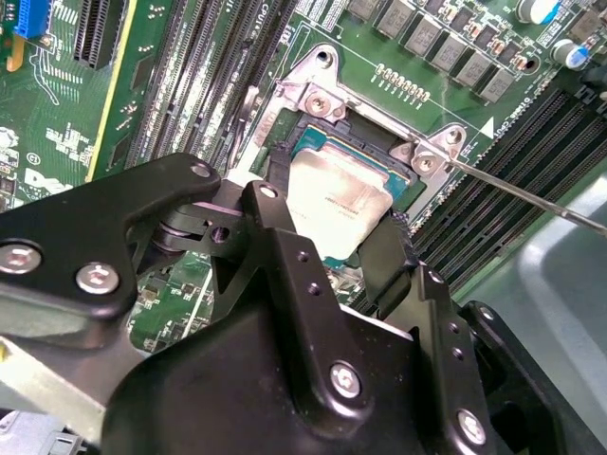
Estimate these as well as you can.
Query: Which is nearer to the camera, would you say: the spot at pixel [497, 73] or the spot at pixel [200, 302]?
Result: The spot at pixel [497, 73]
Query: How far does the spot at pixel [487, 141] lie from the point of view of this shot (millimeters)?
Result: 141 millimeters
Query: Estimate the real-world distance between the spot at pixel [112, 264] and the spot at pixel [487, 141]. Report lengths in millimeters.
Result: 133 millimeters
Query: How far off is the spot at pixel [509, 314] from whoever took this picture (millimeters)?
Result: 163 millimeters
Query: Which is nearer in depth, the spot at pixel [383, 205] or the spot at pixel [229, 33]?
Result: The spot at pixel [229, 33]
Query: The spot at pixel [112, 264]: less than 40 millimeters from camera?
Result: No
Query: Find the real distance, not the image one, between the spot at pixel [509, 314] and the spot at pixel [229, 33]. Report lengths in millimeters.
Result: 158 millimeters
